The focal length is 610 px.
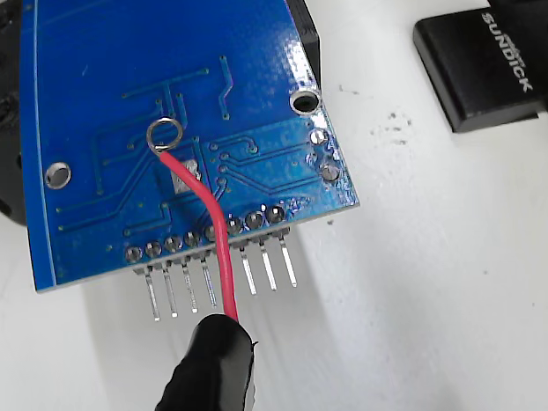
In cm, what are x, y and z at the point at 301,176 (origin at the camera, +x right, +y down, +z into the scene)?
(0.7, -0.7, 15.4)

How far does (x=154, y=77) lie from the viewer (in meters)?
0.17

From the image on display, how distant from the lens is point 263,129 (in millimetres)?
160

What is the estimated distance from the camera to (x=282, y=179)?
154 mm

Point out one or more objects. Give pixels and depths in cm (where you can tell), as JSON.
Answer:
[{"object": "sleeve", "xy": [208, 366]}, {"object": "pins", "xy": [210, 282]}, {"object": "black block", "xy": [486, 63], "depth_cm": 23.6}, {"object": "wire", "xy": [222, 244]}, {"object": "board", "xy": [125, 63], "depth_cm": 17.5}, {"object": "ring", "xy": [164, 134]}]

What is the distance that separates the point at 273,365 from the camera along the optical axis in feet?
0.69

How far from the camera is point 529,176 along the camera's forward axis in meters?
0.23

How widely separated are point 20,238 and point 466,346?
0.19 metres

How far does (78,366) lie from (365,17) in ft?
0.65

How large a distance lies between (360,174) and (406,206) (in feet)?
0.07

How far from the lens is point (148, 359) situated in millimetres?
217

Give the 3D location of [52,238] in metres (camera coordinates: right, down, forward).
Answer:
(-0.061, 0.009, 0.156)

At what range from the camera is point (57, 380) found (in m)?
0.22

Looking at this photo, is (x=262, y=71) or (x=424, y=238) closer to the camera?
(x=262, y=71)

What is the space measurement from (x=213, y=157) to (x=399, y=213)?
0.309ft

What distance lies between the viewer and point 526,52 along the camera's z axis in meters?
0.24

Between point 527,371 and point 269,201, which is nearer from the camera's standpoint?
point 269,201
